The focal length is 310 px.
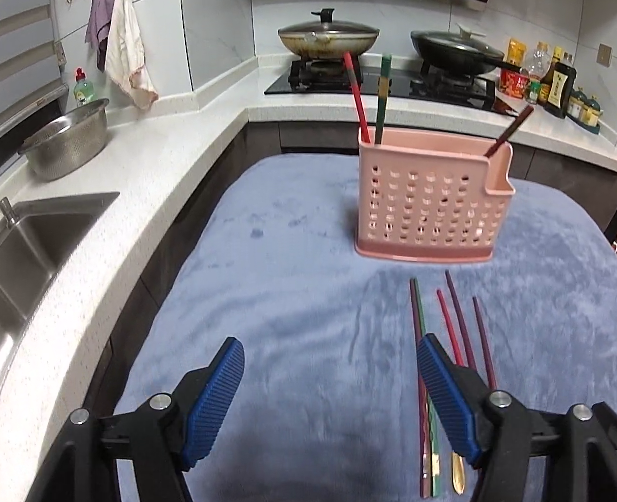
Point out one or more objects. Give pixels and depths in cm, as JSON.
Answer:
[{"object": "blue cloth", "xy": [279, 313], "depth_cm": 32.0}, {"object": "pink holder", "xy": [434, 203], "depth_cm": 30.8}]

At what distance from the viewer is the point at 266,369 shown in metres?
0.273

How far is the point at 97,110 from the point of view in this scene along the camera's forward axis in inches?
20.68

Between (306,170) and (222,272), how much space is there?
0.268 metres

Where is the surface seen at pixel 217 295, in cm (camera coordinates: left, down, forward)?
(10.8, 5.1, 34.6)

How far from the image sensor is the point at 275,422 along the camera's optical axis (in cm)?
23.4

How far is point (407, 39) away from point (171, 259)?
116.5 cm

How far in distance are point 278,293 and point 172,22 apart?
712 mm

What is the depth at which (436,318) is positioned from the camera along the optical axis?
0.987ft

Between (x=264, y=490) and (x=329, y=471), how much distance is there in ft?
0.184

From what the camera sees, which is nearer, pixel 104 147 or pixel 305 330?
pixel 305 330

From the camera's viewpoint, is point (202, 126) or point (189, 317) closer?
point (189, 317)

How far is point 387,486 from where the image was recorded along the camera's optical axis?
18.5cm

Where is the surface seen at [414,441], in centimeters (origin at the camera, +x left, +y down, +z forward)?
(-8.7, 16.2, 21.2)

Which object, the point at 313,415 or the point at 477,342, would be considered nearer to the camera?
the point at 313,415

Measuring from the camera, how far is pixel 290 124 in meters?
0.725

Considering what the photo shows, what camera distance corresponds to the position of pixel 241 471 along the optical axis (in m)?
0.200

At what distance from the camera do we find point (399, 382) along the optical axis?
0.255m
